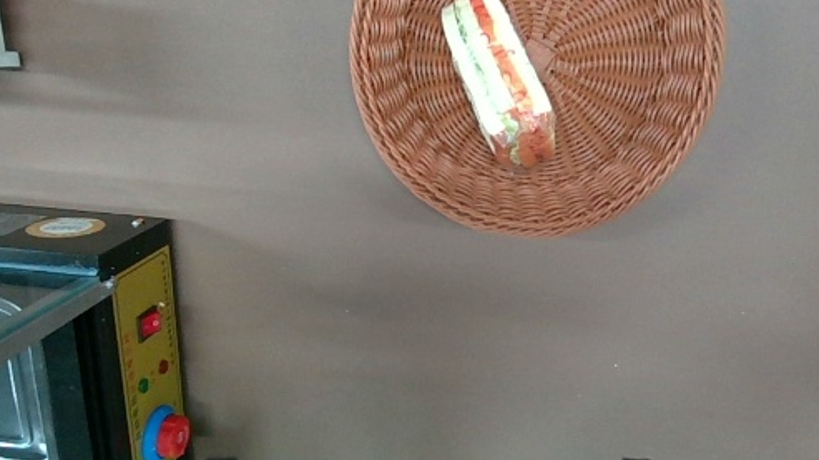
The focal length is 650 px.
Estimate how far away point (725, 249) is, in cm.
60.2
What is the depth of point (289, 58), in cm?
56.7
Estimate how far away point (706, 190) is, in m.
0.58
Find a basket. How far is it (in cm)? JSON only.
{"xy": [645, 107], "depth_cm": 55.2}
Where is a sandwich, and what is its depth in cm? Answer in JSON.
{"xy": [499, 82], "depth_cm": 46.0}
